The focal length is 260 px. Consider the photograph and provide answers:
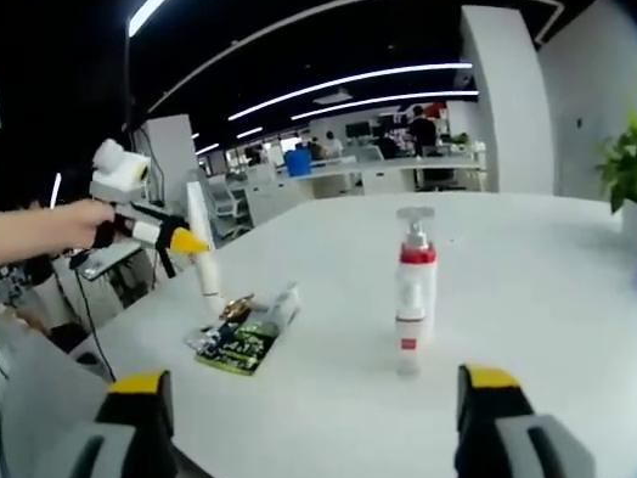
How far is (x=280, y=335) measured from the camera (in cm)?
35.0

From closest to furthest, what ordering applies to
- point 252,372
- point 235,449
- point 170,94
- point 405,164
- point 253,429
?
point 235,449 → point 253,429 → point 252,372 → point 405,164 → point 170,94

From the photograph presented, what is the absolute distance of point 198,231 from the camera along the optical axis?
0.955ft

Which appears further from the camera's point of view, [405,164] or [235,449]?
[405,164]

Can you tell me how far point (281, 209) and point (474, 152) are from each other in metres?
3.90

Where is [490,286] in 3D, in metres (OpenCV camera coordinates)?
(0.286, 0.073, 0.348)

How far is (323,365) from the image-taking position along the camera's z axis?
0.921 ft

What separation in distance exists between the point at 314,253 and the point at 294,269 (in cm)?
8.2

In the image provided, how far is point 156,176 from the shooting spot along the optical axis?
378.7 cm

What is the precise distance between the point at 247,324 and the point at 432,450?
1.062ft

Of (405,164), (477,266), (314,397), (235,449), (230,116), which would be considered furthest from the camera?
(230,116)

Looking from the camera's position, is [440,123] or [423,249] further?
[440,123]

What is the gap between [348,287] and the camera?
17.56 inches

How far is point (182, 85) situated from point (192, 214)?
4.28 m

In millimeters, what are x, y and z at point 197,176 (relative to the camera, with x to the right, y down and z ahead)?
(-1955, -1039, 3741)

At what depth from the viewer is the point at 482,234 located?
544 millimetres

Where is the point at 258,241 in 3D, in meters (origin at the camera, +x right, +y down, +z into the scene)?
(-0.197, 0.007, 0.820)

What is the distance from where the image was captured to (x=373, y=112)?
497.7cm

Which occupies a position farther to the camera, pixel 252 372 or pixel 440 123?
pixel 440 123

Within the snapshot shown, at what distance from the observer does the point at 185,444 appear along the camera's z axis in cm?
17.7

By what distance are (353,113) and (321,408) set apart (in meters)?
5.86

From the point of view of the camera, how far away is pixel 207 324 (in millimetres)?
406

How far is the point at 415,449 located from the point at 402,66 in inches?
196.79
